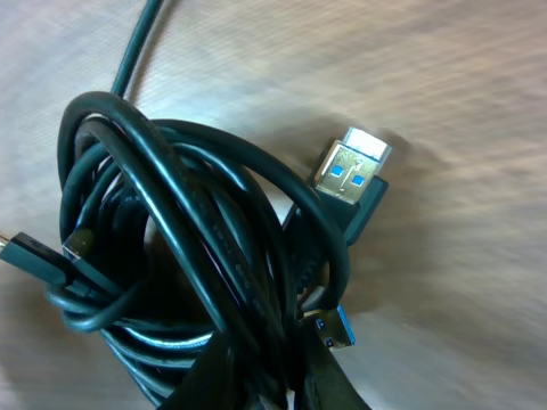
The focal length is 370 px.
Camera distance of the surface at (288, 171)?
A. 5 cm B. 9 cm C. 2 cm D. 18 cm
B.
I'm trying to figure out if the surface at (342, 114) or the surface at (24, 126) is closer to the camera. Which?
A. the surface at (24, 126) B. the surface at (342, 114)
B.
Camera-to-surface at (211, 132) range?
A. 9 cm B. 17 cm
A.
Depth reading at the surface at (139, 145)?
A. 13 cm B. 8 cm
B.
So how far is the surface at (24, 126) from the surface at (307, 30)?
A. 44 cm B. 72 cm C. 16 cm D. 27 cm
C.
